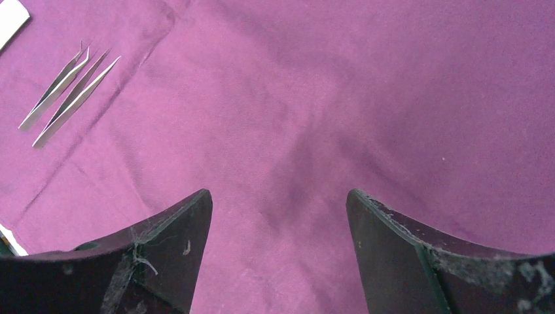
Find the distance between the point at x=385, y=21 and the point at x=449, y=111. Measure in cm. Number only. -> 9
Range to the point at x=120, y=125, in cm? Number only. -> 28
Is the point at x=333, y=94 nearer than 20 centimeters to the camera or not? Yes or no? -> no
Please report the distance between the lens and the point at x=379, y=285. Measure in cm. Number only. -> 10
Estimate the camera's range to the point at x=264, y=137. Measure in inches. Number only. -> 10
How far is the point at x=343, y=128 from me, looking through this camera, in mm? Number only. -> 236
